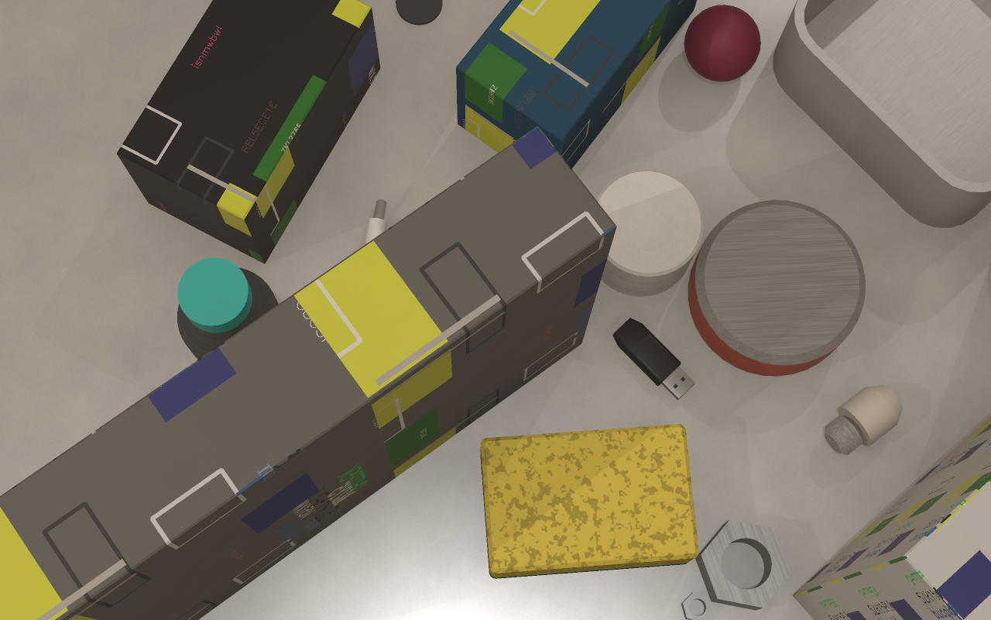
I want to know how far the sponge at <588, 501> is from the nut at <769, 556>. Approx. 9.3 cm
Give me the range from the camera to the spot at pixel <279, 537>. Approx. 71.0 cm
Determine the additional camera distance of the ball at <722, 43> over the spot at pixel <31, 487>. Approx. 22.5 cm
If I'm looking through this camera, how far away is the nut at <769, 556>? Approx. 75.4 cm
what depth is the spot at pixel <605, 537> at Approx. 73.8 cm
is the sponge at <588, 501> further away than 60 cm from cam Yep
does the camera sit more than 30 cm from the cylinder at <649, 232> Yep
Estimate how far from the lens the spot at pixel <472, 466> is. Approx. 78.1 cm
